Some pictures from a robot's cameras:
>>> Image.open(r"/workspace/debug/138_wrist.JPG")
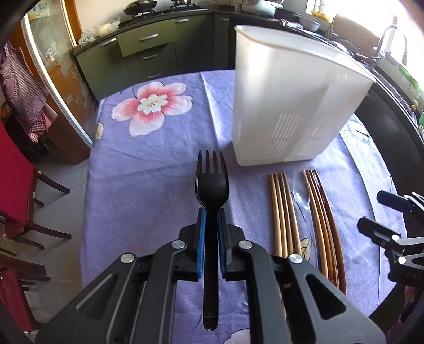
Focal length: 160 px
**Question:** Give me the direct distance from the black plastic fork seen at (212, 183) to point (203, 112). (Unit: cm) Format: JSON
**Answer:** {"value_cm": 17.9}

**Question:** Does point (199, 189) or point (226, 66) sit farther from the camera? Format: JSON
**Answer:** {"value": "point (226, 66)"}

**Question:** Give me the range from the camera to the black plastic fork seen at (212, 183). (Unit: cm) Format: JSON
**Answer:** {"value_cm": 12.2}

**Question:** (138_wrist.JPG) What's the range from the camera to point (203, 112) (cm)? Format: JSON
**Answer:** {"value_cm": 26.2}

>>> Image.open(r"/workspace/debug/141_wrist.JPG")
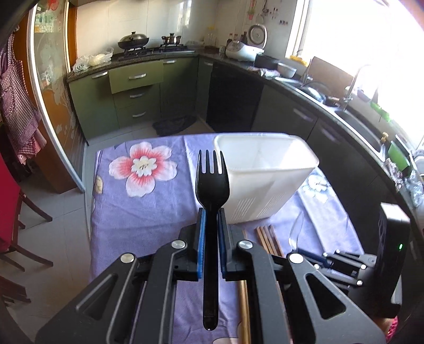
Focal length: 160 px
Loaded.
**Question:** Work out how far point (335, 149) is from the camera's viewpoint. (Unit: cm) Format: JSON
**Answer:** {"value_cm": 59.6}

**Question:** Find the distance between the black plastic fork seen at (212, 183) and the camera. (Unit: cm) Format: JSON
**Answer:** {"value_cm": 11.9}

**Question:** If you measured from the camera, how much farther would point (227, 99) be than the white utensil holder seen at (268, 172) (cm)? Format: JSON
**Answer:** {"value_cm": 103.8}

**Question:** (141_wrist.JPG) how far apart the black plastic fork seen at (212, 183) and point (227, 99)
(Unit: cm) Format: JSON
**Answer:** {"value_cm": 125.4}

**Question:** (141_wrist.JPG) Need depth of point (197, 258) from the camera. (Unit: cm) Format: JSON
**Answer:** {"value_cm": 7.0}

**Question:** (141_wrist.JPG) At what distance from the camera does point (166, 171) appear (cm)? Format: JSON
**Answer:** {"value_cm": 35.9}

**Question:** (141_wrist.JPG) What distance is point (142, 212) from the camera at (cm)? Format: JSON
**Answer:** {"value_cm": 28.5}

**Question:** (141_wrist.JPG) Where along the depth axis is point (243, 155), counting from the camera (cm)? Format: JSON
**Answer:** {"value_cm": 22.2}

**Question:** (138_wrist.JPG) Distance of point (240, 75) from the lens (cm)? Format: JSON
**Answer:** {"value_cm": 11.7}

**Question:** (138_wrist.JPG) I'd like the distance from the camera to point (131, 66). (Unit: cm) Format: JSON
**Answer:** {"value_cm": 110.1}

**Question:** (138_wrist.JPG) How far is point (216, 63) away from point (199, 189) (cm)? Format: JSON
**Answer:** {"value_cm": 175.7}

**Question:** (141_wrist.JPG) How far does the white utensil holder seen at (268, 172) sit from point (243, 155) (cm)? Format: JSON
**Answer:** {"value_cm": 5.7}

